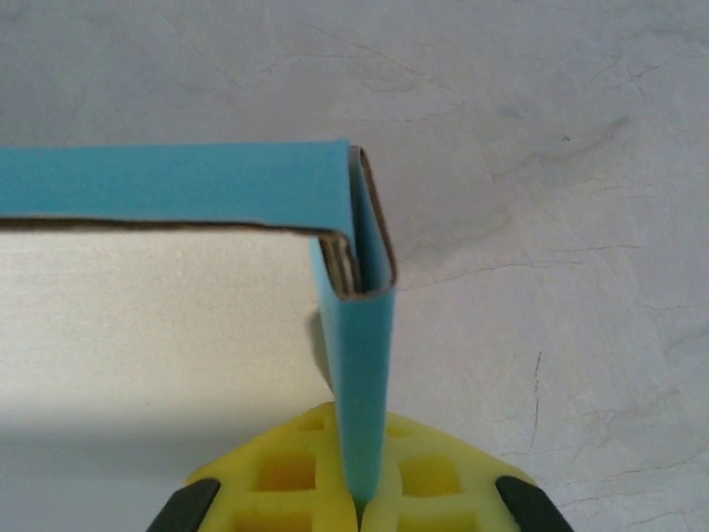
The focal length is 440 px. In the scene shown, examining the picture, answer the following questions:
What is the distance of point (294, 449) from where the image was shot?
7.2 cm

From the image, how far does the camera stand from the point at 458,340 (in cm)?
19.9

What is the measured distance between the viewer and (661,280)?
23.6 cm

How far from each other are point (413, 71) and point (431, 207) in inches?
2.49

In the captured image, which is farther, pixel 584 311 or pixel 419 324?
pixel 584 311

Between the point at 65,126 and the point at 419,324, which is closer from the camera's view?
the point at 65,126

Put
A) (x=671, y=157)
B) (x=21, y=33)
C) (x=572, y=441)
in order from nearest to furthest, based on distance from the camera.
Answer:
(x=21, y=33), (x=572, y=441), (x=671, y=157)

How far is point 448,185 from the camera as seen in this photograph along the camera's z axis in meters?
0.202

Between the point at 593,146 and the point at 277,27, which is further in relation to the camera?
the point at 593,146

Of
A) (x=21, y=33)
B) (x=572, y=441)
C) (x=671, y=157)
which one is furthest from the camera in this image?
(x=671, y=157)

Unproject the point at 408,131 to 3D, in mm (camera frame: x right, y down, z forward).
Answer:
(27, -62, 197)

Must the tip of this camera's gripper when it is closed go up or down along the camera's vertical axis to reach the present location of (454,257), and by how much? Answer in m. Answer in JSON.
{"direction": "up", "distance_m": 0.040}

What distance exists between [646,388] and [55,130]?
298mm

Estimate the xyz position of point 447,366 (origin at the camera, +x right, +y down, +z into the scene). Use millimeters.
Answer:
(44, 45, 197)

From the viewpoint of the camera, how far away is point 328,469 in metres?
0.067

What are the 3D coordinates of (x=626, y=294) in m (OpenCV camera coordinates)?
(0.147, 0.014, 0.229)

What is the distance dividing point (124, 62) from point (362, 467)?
0.564ft

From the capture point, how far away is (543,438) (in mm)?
210

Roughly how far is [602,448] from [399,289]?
138mm

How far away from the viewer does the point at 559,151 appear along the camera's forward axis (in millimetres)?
221

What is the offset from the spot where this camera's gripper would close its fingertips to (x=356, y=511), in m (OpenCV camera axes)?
(-0.001, -0.003, -0.036)

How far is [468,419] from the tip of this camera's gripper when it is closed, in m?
0.124

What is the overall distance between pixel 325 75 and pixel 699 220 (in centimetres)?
22.6

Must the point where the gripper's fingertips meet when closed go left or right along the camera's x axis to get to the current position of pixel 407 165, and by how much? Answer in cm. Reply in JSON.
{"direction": "right", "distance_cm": 2.5}

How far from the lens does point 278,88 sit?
18.1 cm

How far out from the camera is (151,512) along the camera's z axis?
0.168 m
